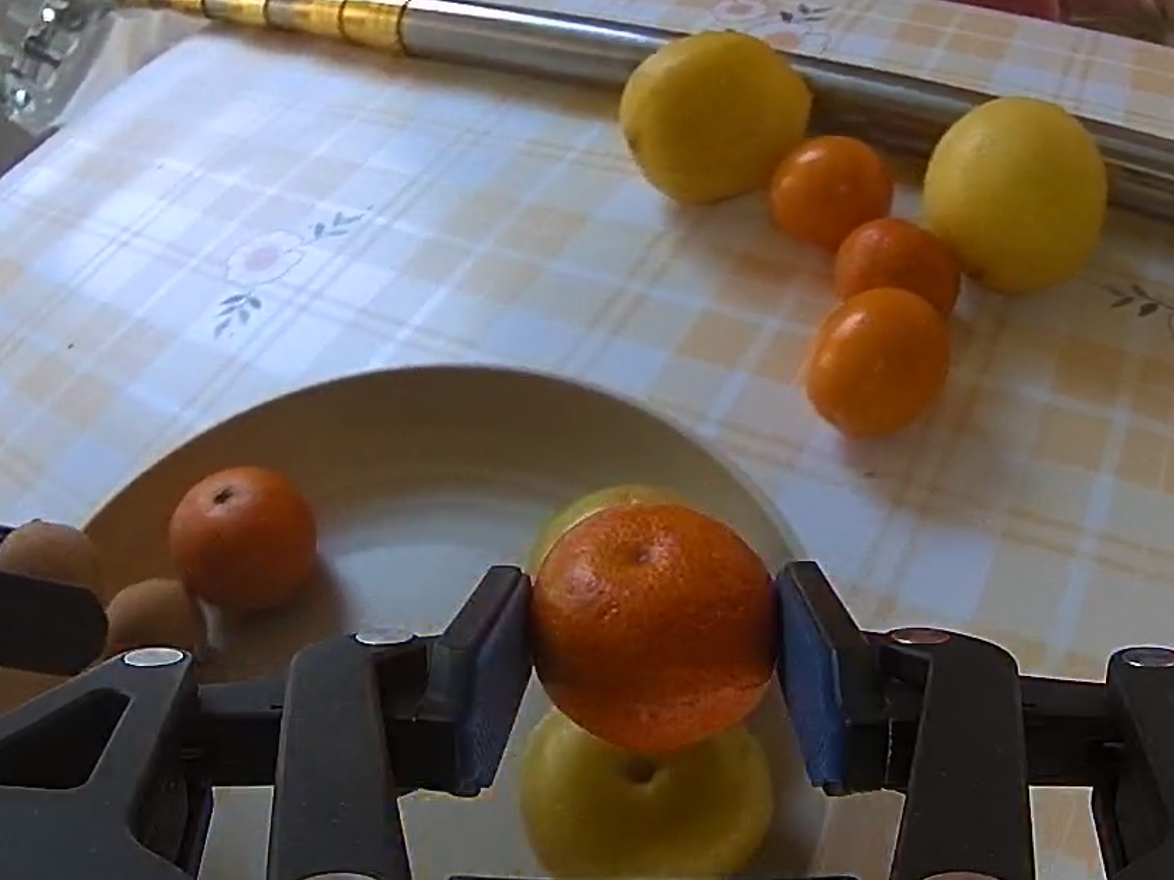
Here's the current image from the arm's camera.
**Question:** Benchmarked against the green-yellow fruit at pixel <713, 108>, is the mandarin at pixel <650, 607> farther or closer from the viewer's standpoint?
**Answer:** closer

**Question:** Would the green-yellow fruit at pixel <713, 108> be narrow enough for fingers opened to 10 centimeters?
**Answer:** yes

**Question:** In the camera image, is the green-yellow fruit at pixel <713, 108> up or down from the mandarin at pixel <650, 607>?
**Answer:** up

